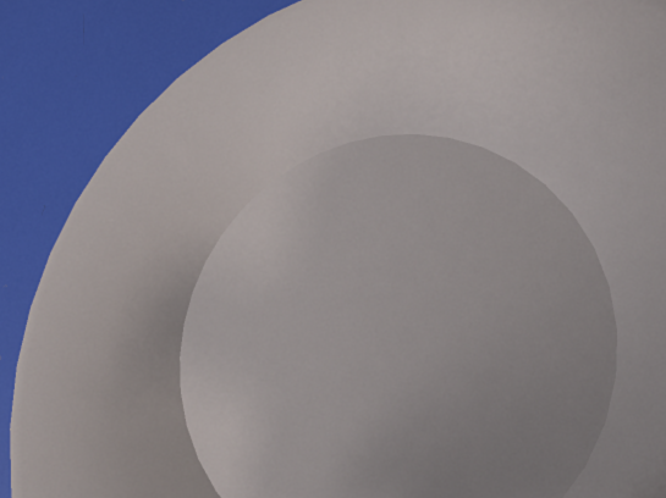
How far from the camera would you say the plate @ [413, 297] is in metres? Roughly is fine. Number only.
0.11
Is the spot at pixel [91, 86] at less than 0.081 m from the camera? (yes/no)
No.
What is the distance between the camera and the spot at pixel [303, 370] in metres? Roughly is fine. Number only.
0.11
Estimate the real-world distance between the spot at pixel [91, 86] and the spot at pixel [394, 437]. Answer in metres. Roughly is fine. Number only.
0.15
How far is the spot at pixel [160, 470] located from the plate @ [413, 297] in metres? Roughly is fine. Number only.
0.06
